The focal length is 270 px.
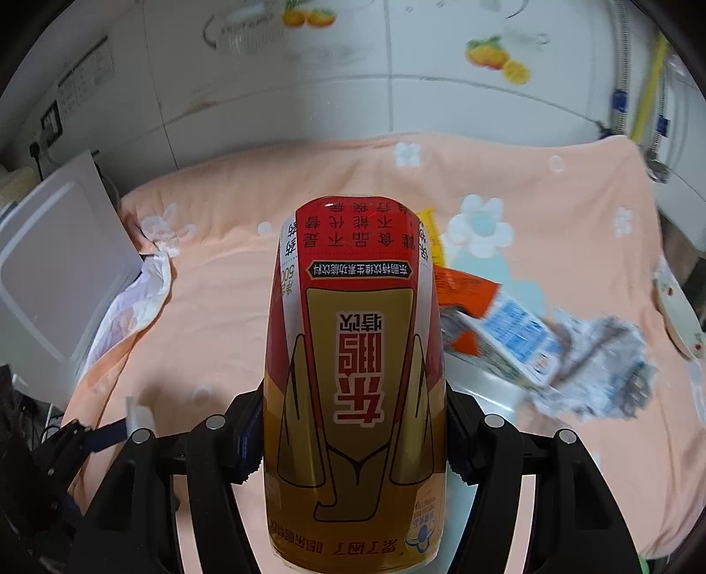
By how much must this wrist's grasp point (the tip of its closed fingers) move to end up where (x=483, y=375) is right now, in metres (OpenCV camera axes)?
(0.103, 0.023, 0.061)

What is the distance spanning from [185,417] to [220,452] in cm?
20.5

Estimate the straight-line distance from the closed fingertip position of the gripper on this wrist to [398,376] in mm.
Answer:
57

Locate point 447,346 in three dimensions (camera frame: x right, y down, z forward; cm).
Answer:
(7.9, 3.9, 21.2)

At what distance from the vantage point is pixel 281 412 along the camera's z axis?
74 mm

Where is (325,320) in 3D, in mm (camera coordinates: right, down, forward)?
(-8, 6, 81)

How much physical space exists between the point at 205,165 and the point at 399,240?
35.2 centimetres

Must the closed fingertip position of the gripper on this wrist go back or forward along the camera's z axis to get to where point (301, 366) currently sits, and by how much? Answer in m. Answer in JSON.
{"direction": "back", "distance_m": 0.053}

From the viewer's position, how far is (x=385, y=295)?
0.085 metres

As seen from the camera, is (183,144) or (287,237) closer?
(287,237)

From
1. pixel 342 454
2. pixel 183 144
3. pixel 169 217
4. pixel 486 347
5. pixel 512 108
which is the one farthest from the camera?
pixel 169 217

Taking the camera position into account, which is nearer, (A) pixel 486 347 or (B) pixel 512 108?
(A) pixel 486 347

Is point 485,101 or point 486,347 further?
point 485,101

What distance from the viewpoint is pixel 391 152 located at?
304mm

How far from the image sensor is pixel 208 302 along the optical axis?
31.3 centimetres

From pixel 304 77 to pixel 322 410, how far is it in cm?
35.5

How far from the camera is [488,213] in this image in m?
0.336

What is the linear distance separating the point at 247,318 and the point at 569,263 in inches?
17.41

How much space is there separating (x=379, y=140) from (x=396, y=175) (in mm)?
54

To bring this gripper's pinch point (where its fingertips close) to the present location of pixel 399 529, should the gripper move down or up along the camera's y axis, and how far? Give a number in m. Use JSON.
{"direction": "down", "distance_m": 0.030}

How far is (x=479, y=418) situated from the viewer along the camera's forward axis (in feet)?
0.252

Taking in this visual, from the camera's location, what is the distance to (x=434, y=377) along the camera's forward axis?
80 millimetres

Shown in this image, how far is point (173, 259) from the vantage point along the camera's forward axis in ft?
1.233

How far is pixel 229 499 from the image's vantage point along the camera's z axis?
0.048m

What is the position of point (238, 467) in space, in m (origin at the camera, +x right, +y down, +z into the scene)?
(-0.032, 0.048, 0.062)

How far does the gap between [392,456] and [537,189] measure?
403 mm

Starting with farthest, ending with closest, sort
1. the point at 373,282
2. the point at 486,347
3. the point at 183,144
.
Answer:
the point at 183,144 → the point at 486,347 → the point at 373,282
